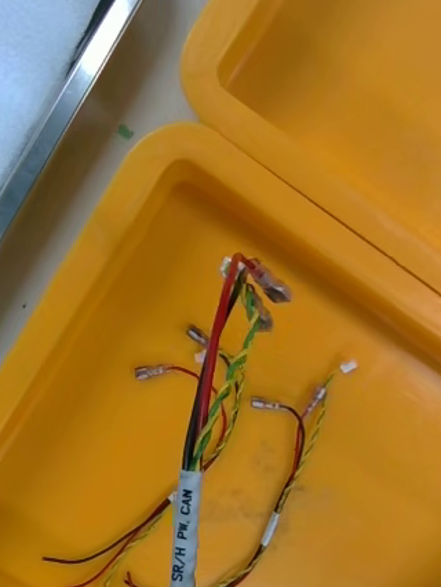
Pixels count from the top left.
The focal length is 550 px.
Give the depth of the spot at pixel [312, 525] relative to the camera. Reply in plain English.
Its depth is about 32.9 cm.
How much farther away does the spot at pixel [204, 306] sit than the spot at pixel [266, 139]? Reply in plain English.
Estimated 7.3 cm.
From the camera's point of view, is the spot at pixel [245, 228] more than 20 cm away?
Yes
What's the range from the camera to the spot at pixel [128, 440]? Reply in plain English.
The spot at pixel [128, 440] sits about 31.5 cm away.
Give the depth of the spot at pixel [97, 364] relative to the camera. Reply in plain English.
It's roughly 30.7 cm from the lens.
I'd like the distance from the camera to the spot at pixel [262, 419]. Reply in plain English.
Somewhere near 31.7 cm.
